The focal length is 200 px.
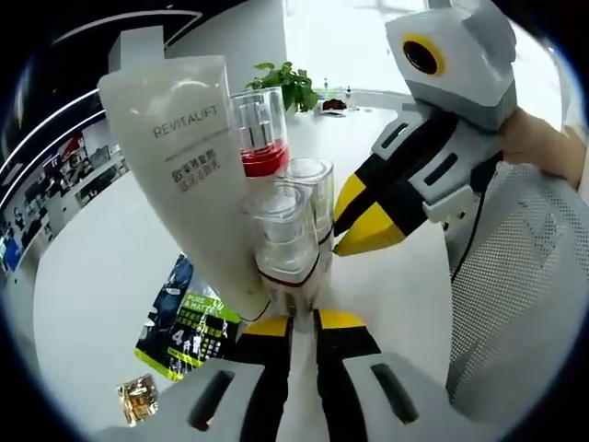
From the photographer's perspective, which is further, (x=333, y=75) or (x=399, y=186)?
(x=333, y=75)

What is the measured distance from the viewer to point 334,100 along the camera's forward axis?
127.0cm

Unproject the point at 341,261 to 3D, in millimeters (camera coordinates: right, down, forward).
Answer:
(46, 43, 202)

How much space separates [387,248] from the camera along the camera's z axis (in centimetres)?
20.8

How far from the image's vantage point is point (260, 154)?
0.339 ft

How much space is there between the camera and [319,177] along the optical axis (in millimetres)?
96

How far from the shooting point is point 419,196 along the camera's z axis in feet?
0.299

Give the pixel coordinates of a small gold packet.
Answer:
[137,398]

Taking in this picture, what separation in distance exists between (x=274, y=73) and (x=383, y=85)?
169.5cm

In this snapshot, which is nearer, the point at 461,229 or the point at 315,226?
the point at 315,226

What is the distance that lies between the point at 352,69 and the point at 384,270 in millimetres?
2422

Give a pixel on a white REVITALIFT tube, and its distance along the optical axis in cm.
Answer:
[175,157], 5.5 cm

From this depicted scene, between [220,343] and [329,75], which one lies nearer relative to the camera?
[220,343]

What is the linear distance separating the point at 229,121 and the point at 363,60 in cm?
247.6

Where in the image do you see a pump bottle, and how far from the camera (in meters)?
[260,133], 0.102 meters

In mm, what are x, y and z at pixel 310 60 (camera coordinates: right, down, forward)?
(142, -1935, 1765)

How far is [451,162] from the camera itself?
7.8 centimetres

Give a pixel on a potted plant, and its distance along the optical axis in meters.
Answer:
(290, 83), 0.729 meters

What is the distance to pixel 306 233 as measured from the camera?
0.290 feet

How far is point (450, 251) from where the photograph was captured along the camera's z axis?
193mm

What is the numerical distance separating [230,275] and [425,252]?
0.212 meters
